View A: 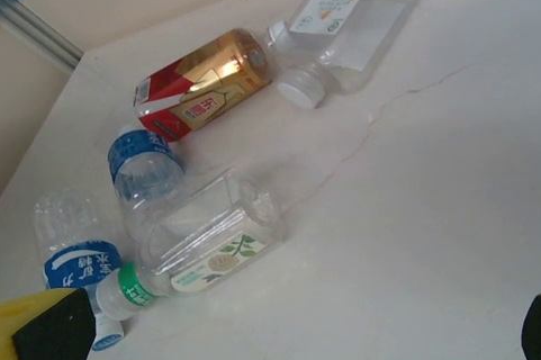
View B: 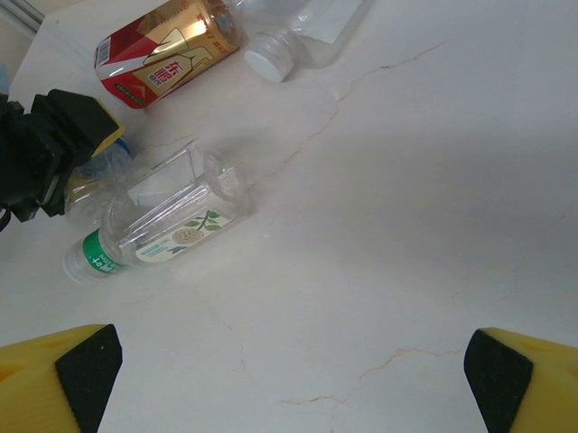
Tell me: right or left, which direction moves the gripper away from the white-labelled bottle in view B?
right
